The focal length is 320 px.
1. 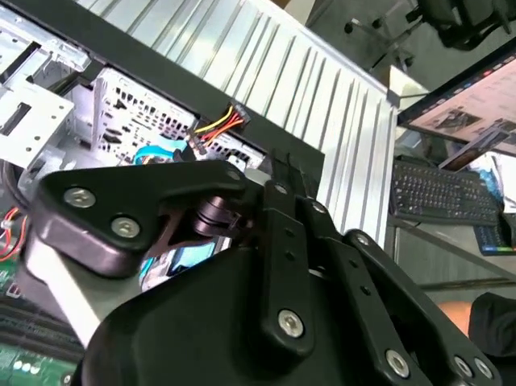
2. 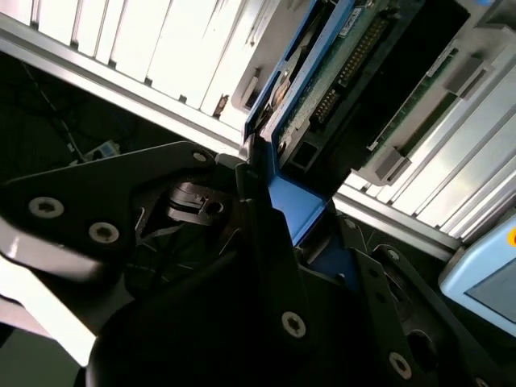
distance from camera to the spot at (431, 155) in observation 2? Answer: The spot at (431, 155) in observation 2 sits about 36.5 cm away.
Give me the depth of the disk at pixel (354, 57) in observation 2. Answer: Looks like 11.1 cm.
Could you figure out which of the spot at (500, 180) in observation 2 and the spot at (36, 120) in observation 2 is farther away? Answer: The spot at (36, 120) in observation 2, it's more distant.
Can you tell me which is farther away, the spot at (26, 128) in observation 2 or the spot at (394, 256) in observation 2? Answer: The spot at (26, 128) in observation 2, it's more distant.
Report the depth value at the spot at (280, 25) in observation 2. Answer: Somewhere near 30.0 cm.
